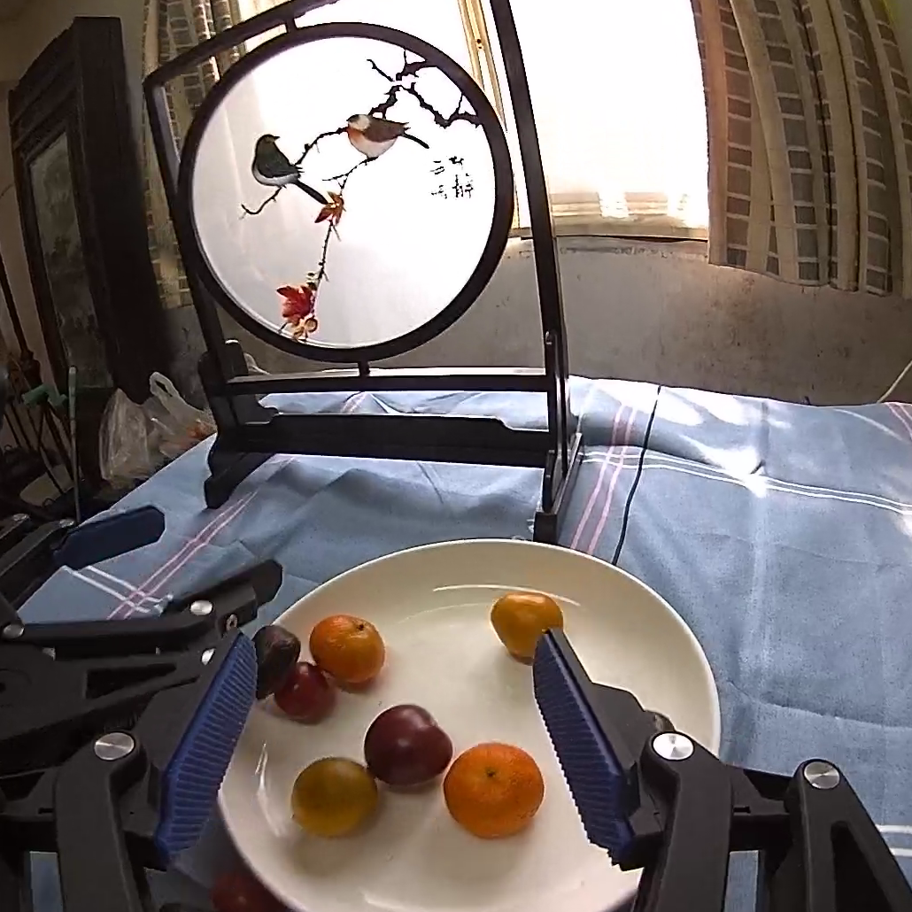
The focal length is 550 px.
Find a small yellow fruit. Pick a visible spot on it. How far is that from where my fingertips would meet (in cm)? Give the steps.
Where the fingertips would meet: at (401, 651), depth: about 12.9 cm
Small yellow fruit: at (523, 614), depth: about 28.6 cm
Forward = object depth - fingertip depth = 28.6 - 12.9 = 15.7 cm
Right of the fingertips: about 6.8 cm
Down from the fingertips: about 2.5 cm
Straight-line distance = sqrt(forward^2 + right^2 + down^2) = sqrt(15.7^2 + 6.8^2 + 2.5^2) = 17.3 cm
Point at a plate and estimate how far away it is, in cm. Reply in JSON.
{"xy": [415, 886], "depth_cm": 19.7}
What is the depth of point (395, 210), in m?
0.385
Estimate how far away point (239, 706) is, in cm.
10.9
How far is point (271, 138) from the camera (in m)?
0.375
